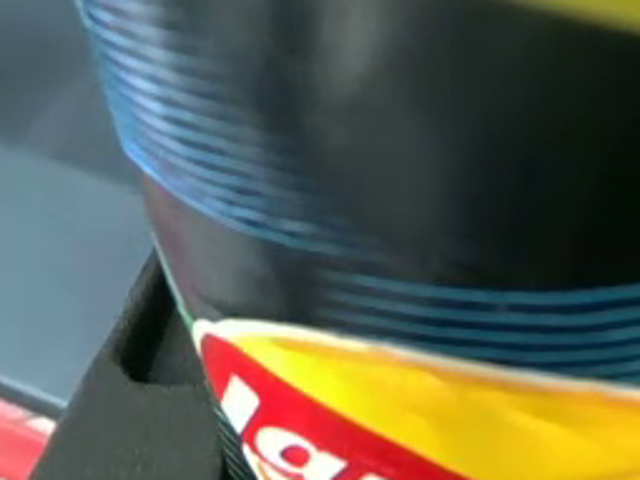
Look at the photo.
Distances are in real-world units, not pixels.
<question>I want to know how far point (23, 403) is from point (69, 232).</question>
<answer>96 millimeters</answer>
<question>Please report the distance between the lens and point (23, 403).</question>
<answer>384 millimeters</answer>
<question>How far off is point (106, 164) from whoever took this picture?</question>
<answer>473 millimeters</answer>
